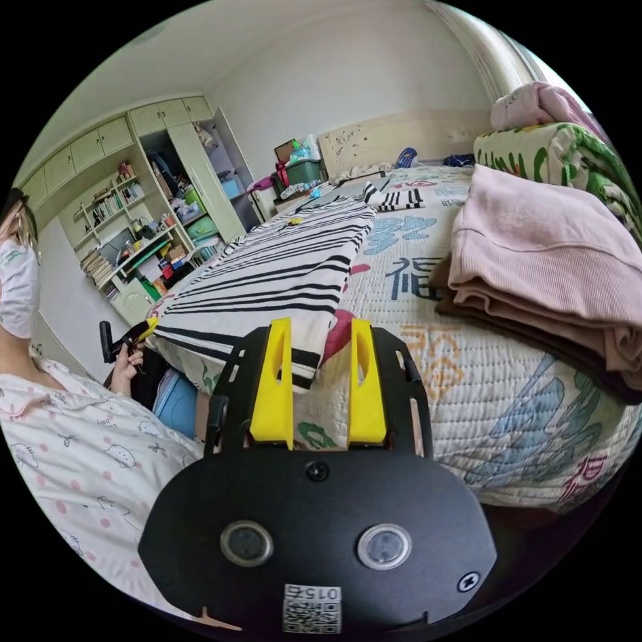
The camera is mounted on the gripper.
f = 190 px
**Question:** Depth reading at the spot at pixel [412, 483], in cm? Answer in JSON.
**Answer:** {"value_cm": 4}

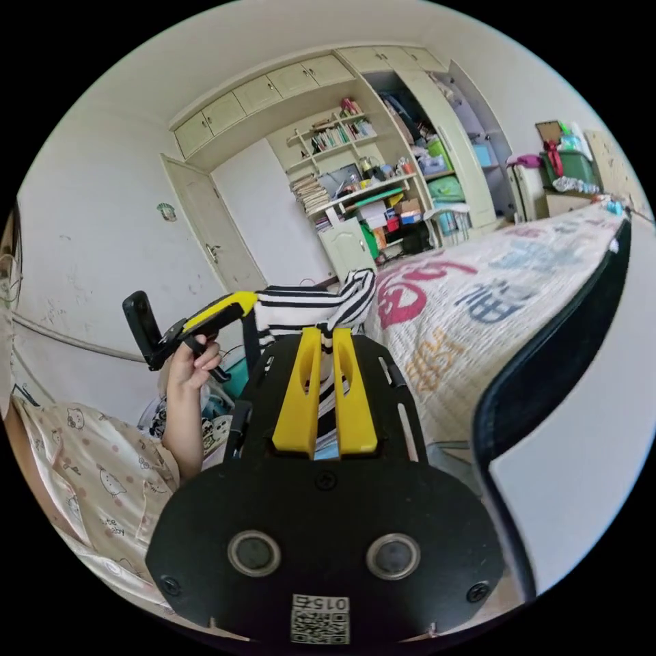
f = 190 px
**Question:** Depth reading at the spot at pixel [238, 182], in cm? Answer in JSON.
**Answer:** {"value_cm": 169}

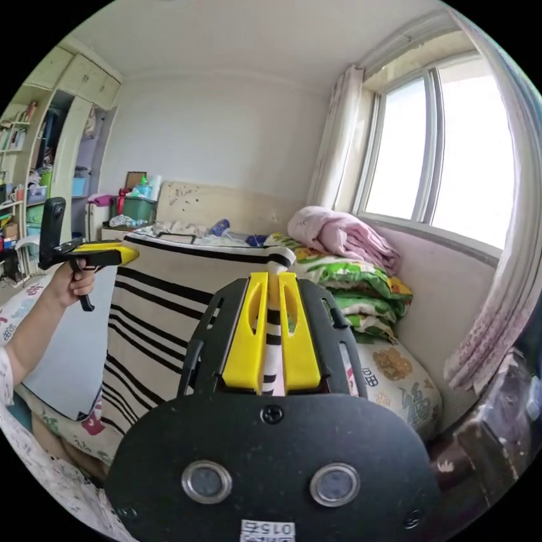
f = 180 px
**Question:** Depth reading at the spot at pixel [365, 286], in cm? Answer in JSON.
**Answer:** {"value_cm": 69}

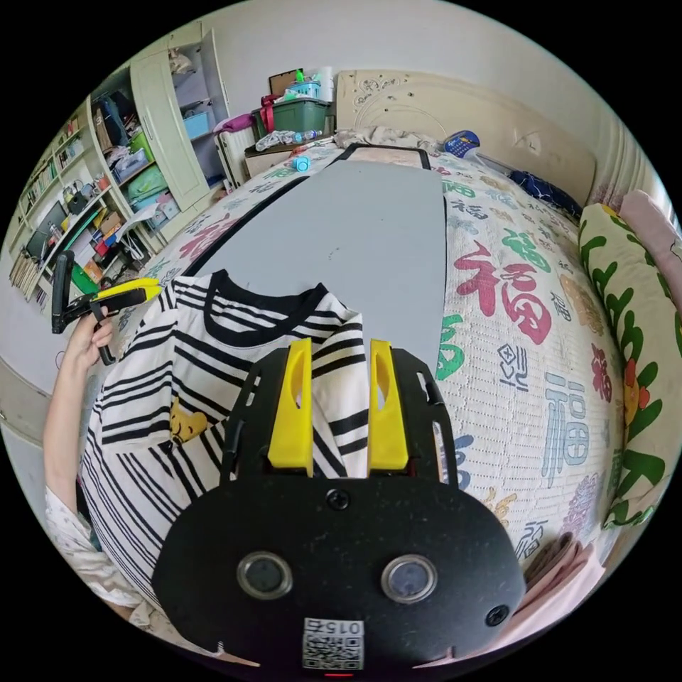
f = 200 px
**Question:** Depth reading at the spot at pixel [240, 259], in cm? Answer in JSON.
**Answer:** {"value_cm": 32}

